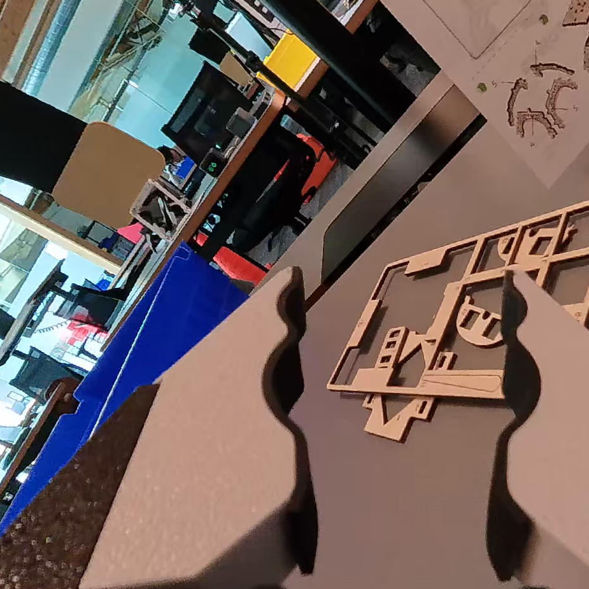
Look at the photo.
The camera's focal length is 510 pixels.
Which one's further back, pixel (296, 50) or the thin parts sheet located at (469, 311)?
pixel (296, 50)
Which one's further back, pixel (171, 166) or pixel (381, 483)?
pixel (171, 166)
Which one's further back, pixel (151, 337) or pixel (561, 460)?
pixel (151, 337)
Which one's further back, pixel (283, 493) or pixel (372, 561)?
pixel (372, 561)
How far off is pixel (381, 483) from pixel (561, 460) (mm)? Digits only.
163
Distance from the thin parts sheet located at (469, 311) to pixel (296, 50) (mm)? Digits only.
1563
